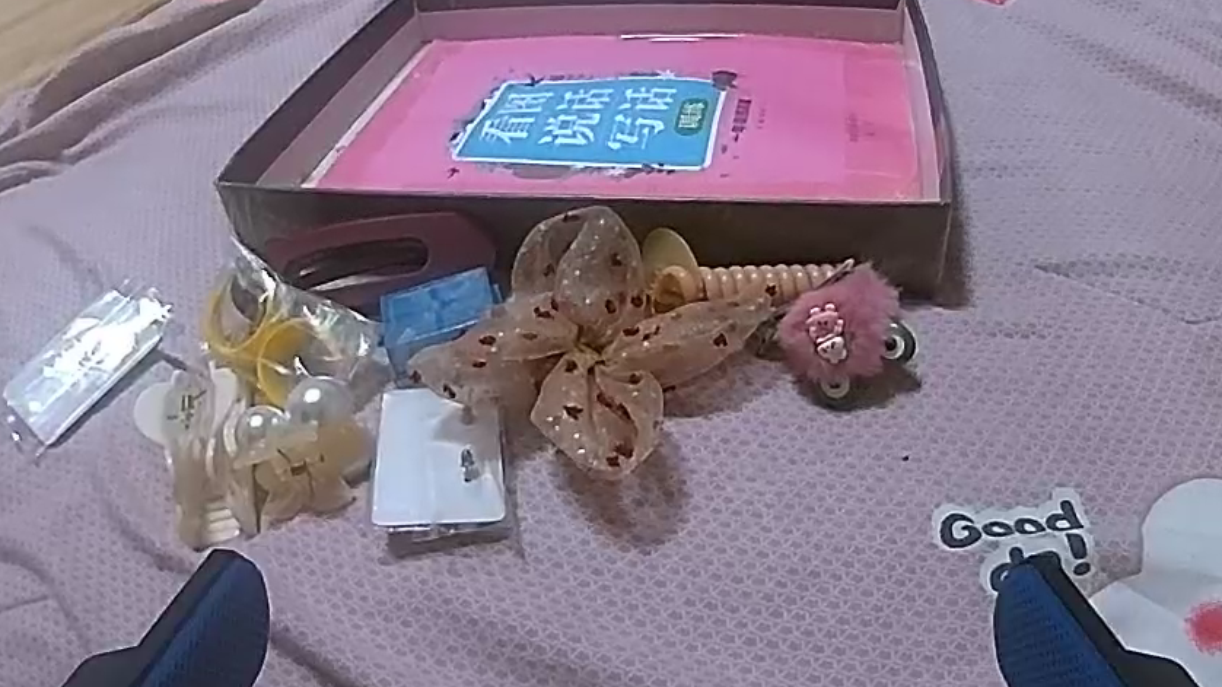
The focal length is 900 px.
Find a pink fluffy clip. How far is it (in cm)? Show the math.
Pixel: (839, 334)
Opposite edges: (791, 365), (897, 301)
Span in pixels = √((897 - 791)² + (365 - 301)²) = 124 px
Real span ≈ 4.0 cm
Depth = focal length × real span / span in pixels = 900 × 4.0 / 124 = 29.0 cm
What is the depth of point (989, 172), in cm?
37.4
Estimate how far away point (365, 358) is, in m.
0.317
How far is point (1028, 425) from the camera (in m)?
0.267
